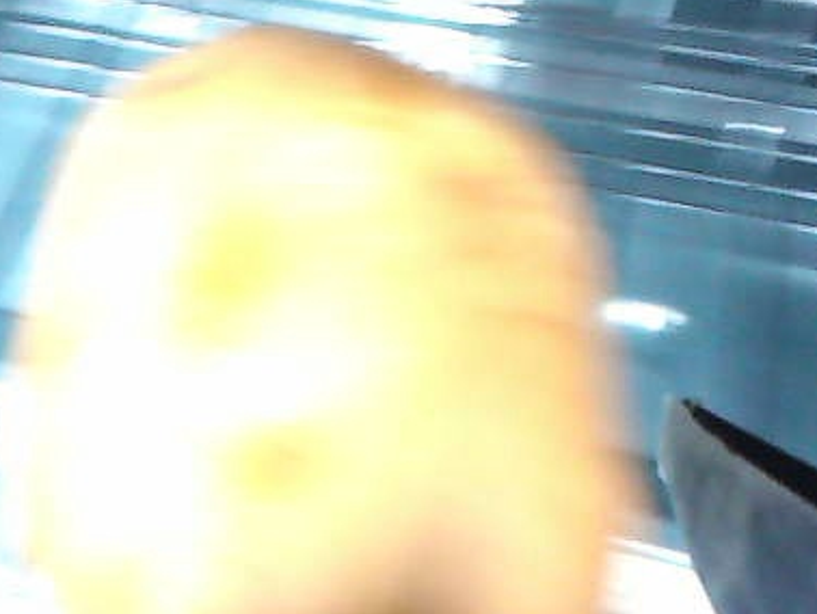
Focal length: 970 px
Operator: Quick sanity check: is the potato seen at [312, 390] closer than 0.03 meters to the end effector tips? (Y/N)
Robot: N
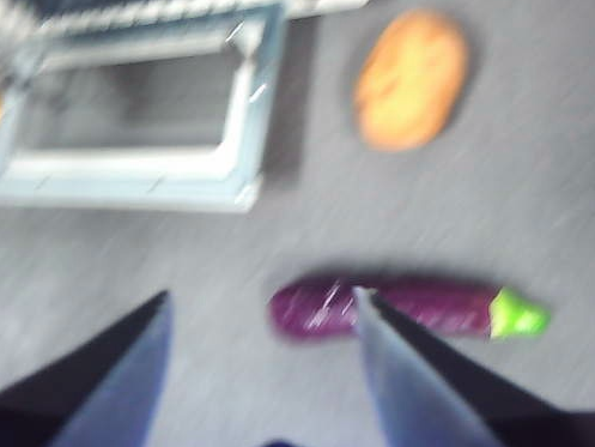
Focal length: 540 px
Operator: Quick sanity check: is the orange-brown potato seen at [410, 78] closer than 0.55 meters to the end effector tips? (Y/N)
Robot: Y
